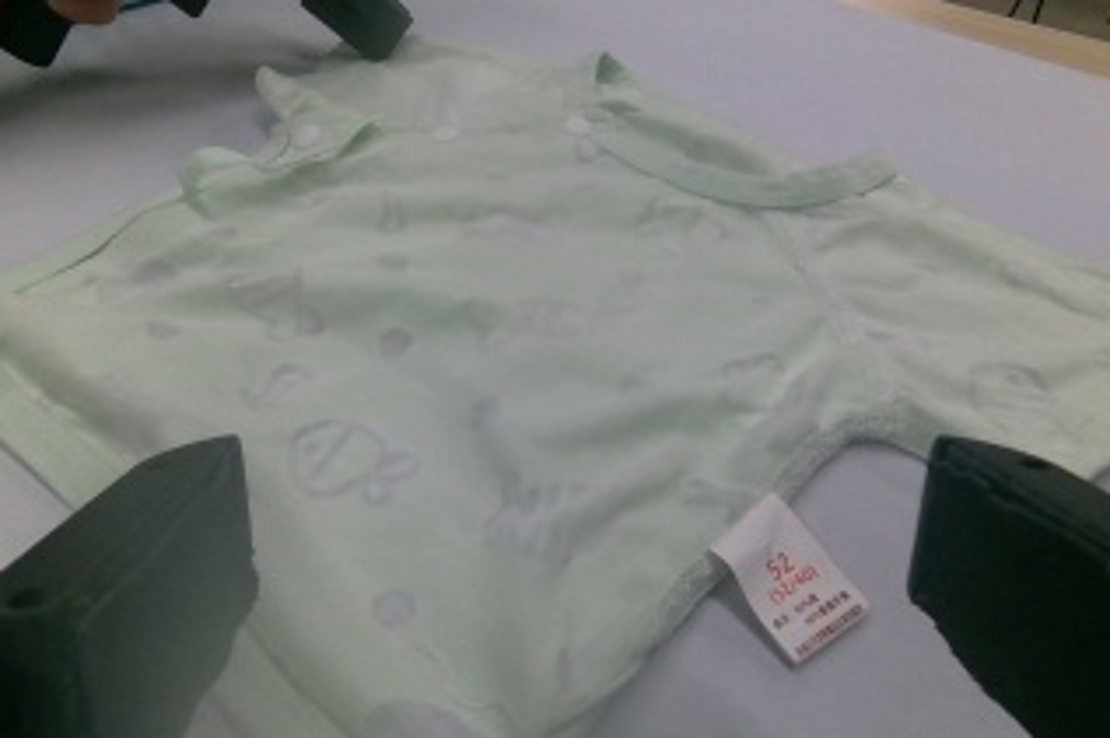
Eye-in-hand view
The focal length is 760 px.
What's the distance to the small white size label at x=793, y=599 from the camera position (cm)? 14.3
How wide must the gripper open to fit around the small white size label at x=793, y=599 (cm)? 2.7
